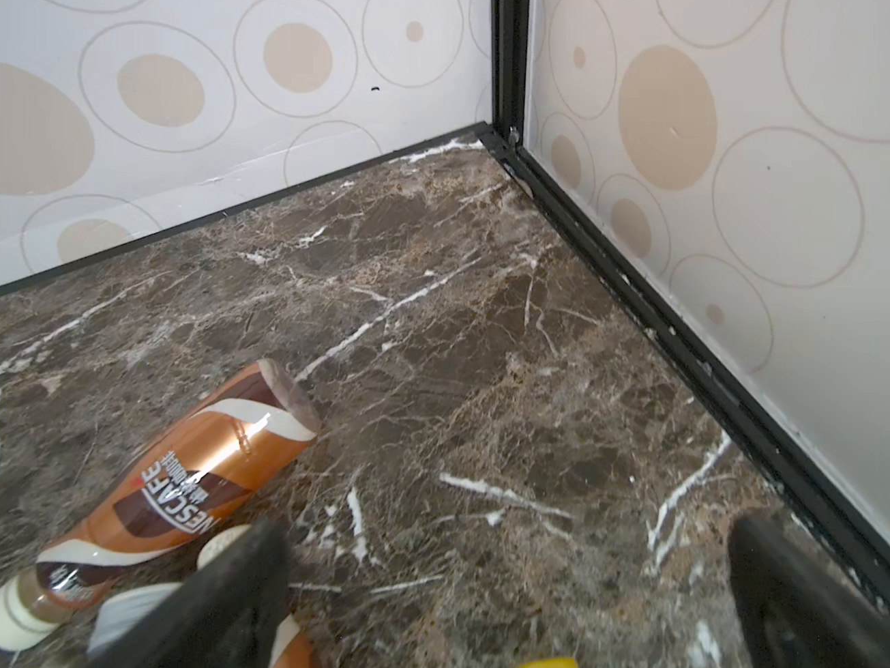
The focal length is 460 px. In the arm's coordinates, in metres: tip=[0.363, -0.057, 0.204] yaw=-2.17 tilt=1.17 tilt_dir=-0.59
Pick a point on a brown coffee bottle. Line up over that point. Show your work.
Brown coffee bottle: pixel (187, 486)
Spot straight below the gripper: (511, 636)
Offset right in the image ≈ -0.166 m
Offset up in the image ≈ 0.056 m
Image right, in the arm's axes = (cos(yaw), sin(yaw)) = (cos(-2.17), sin(-2.17)) = (-0.564, -0.826)
Image up, in the arm's axes = (-sin(yaw), cos(yaw)) = (0.826, -0.564)
Move = offset right · image right + offset up · image up = -0.166 · (-0.564, -0.826) + 0.056 · (0.826, -0.564) = (0.140, 0.106) m
Target = tip + move = (0.363, -0.057) + (0.140, 0.106) = (0.503, 0.049) m
Length of the move = √(0.140² + 0.106²) = 0.176 m
Lined up before the move (within 0.02 m)? 0.176 ≥ 0.02, so no
